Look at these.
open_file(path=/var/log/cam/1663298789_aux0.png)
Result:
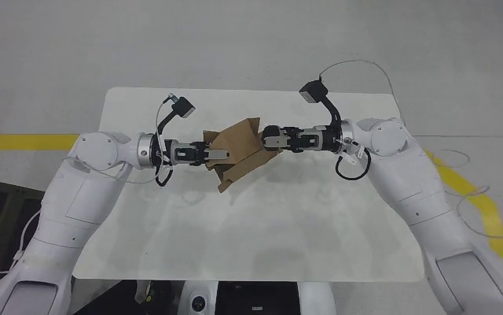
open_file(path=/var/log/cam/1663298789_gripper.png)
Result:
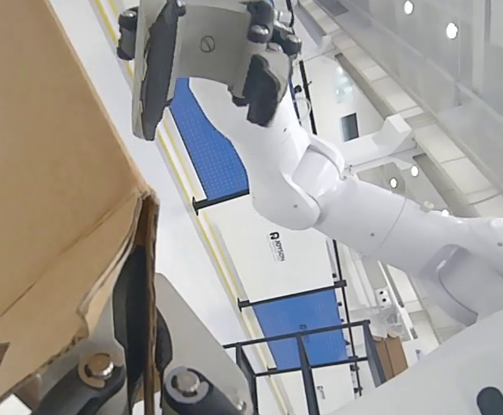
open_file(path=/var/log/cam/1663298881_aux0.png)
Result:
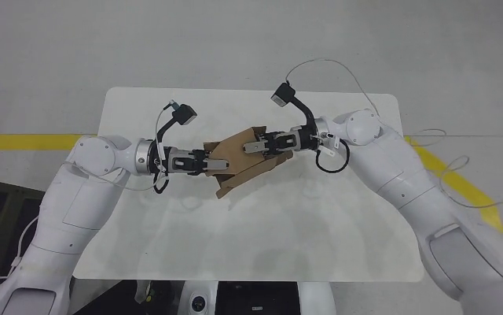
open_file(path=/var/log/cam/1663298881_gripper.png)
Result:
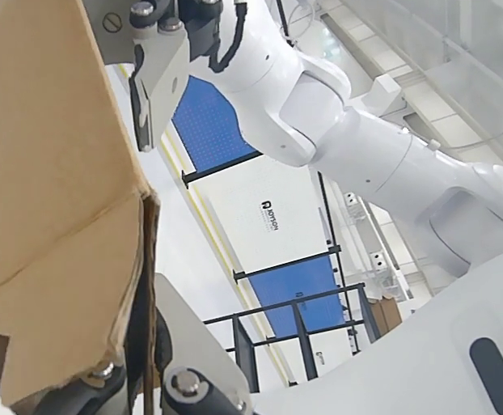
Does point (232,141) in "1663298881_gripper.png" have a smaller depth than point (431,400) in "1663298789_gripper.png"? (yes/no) no
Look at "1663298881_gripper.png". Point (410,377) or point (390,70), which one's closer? point (410,377)
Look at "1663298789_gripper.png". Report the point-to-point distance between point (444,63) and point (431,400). approximately 20.9 ft
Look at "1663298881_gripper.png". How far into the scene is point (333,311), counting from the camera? approximately 10.6 ft
